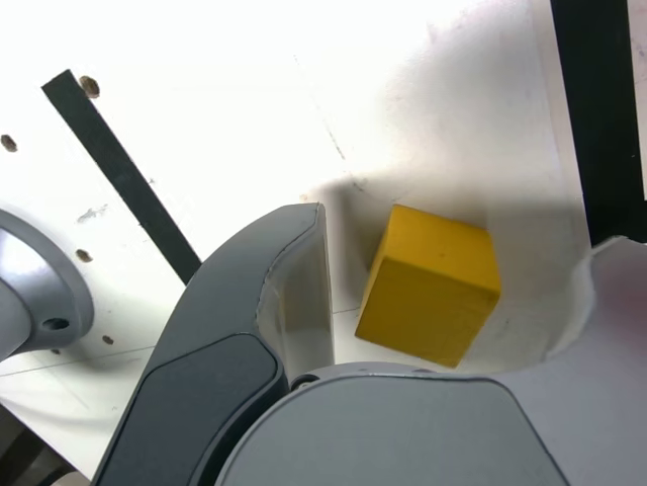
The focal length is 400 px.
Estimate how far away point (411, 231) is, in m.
0.145
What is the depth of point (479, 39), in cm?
12.5
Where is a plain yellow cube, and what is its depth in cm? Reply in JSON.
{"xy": [432, 293], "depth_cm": 12.9}
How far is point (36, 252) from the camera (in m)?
0.218
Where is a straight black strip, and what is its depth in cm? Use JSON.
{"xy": [64, 91], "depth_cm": 17.0}
